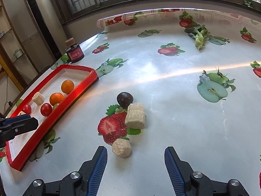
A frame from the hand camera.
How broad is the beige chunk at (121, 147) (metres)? 0.027m.
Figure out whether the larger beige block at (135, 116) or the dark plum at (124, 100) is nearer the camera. The larger beige block.
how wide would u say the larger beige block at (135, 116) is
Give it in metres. 0.028m.
